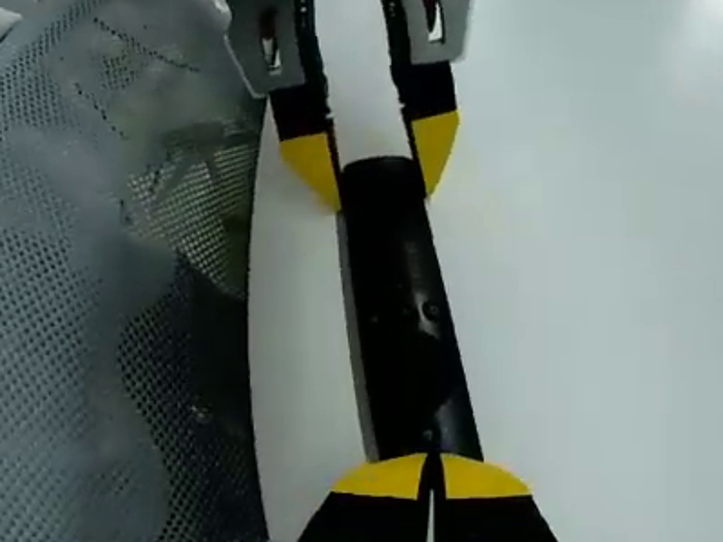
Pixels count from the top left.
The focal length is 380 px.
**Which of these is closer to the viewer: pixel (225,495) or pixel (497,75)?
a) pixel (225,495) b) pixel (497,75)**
a)

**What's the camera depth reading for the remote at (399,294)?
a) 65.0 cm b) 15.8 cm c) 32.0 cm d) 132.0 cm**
b)

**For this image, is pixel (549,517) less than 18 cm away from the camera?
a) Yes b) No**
a)

